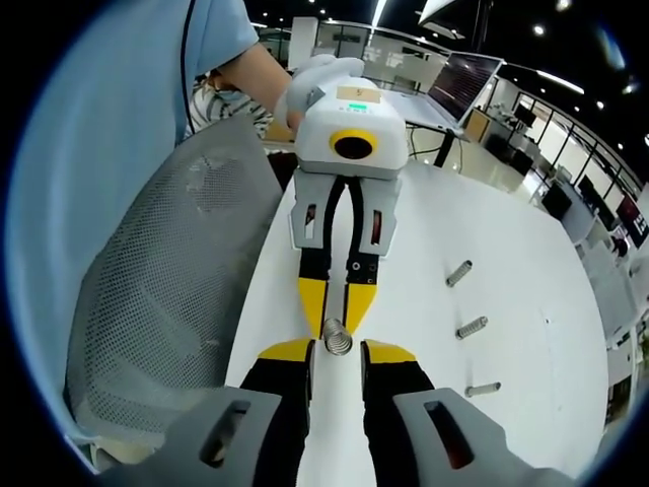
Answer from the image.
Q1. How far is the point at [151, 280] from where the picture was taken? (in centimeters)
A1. 15.3 cm.

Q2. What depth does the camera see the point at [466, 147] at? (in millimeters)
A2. 3059 mm.

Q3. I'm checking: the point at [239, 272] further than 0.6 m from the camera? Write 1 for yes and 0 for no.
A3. 0

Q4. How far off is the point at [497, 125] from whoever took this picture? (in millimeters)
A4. 2875 mm.

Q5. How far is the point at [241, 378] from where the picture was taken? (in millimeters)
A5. 192 mm.

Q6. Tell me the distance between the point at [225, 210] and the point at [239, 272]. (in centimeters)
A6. 8.9 cm.

